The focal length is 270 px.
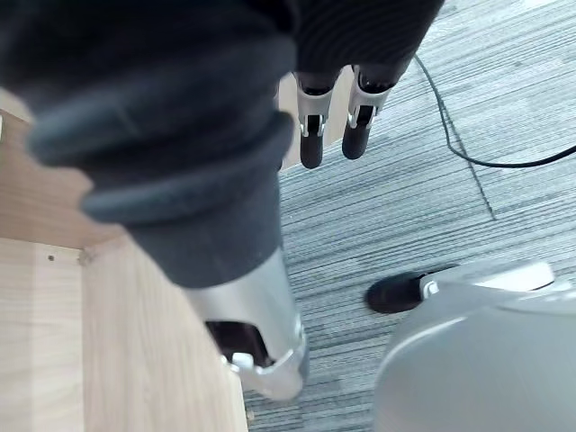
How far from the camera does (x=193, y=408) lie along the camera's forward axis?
0.525 metres

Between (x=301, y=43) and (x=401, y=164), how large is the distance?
0.587 m

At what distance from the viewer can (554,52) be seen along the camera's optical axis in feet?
1.772

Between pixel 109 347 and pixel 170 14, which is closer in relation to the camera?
pixel 170 14

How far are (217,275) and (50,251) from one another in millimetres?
709

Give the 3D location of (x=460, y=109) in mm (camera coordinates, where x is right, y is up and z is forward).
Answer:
(382, 249, 573)

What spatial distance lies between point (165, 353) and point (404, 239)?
1.786 ft

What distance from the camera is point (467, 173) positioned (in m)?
0.544

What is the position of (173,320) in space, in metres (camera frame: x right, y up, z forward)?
(-0.226, -0.199, 0.573)

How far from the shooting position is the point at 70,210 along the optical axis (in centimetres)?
47.7

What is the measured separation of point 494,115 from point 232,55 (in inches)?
27.72

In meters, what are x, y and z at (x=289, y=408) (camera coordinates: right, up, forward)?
(0.018, -0.363, 0.543)

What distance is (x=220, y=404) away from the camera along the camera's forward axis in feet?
1.709

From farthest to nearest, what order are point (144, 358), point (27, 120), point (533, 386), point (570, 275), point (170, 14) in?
point (144, 358) > point (570, 275) > point (27, 120) > point (533, 386) > point (170, 14)

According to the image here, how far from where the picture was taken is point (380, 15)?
0.066m

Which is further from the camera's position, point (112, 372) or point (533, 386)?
point (112, 372)

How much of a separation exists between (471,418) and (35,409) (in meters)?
0.699

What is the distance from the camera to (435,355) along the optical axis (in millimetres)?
145

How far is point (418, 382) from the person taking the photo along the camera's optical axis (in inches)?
5.64

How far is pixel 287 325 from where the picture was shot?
0.257 feet

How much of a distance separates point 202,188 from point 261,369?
0.195ft

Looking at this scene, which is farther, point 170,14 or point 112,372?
point 112,372

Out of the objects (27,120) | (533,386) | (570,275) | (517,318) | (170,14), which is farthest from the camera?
(570,275)
